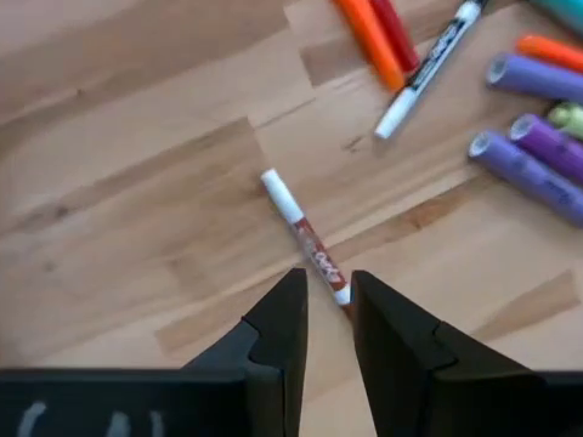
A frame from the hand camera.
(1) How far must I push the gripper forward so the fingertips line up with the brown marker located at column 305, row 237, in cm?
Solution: 11.3 centimetres
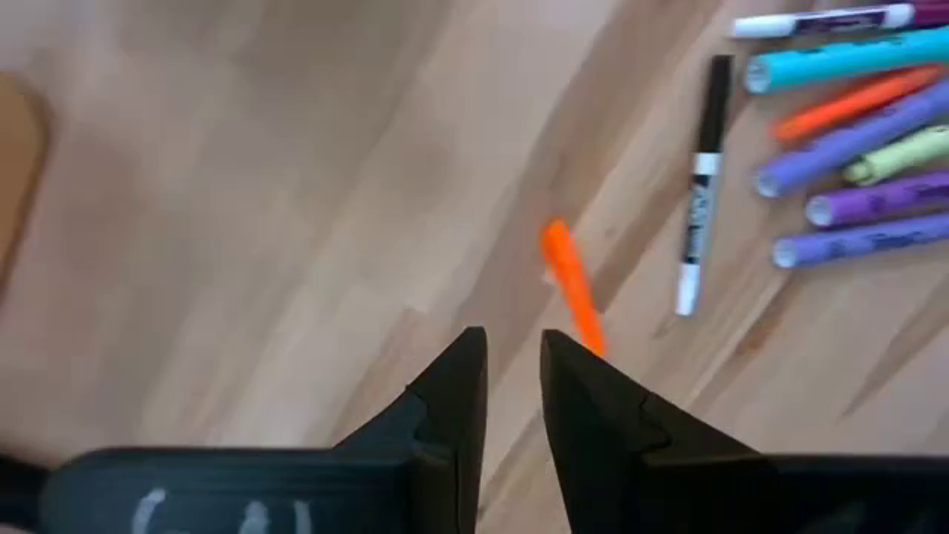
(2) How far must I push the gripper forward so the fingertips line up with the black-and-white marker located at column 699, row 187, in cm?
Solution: 15.5 centimetres
